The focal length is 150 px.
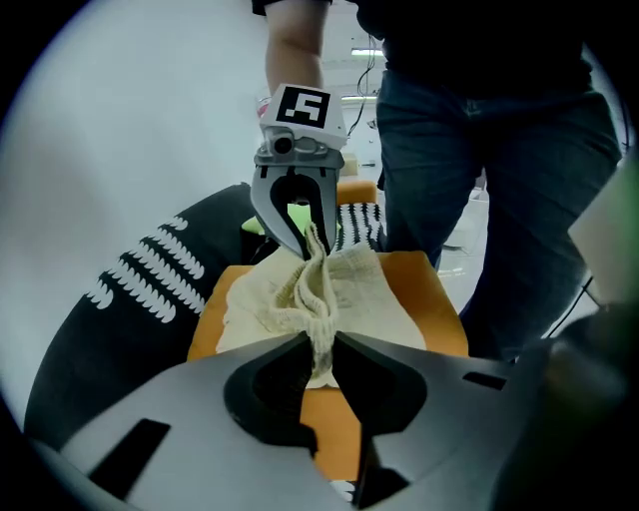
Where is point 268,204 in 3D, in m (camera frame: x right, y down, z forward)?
(-0.052, -0.053, 0.143)

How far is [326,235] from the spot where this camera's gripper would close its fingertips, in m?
0.089

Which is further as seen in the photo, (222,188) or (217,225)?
(222,188)

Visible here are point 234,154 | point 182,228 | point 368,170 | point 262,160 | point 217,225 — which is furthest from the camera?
point 368,170

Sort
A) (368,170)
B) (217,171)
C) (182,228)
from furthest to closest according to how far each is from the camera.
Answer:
(368,170), (217,171), (182,228)

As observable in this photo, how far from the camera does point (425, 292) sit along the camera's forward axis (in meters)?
0.229

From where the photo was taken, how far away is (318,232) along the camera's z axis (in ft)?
0.531

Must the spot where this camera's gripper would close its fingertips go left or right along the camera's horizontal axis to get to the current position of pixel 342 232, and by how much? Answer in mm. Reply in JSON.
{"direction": "right", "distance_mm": 86}

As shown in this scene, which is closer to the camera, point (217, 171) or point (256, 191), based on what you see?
point (256, 191)

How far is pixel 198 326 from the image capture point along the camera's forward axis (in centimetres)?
24.1

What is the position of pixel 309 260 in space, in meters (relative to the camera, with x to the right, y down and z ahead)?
(-0.011, 0.005, 0.147)

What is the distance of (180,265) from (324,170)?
397mm

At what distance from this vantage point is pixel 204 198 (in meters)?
0.462

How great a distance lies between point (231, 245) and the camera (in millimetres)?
476

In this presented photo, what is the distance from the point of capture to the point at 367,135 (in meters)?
2.568

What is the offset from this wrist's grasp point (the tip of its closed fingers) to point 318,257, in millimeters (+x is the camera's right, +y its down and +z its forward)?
(-10, -52, 35)

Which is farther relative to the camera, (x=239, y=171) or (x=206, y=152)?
(x=239, y=171)

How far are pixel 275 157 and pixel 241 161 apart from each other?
77.1 cm

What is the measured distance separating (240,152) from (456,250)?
2.085 meters

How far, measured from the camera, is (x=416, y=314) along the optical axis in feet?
0.670

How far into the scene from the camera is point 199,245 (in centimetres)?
36.4

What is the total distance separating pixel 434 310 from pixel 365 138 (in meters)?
3.588

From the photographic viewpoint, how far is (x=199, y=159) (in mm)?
417

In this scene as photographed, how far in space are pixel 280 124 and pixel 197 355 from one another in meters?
0.371

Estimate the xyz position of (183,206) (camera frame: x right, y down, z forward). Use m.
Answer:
(-0.441, -0.162, 0.375)

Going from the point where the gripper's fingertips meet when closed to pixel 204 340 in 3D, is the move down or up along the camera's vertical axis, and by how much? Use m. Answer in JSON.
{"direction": "down", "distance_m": 0.103}

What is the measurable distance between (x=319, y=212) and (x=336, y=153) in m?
0.081
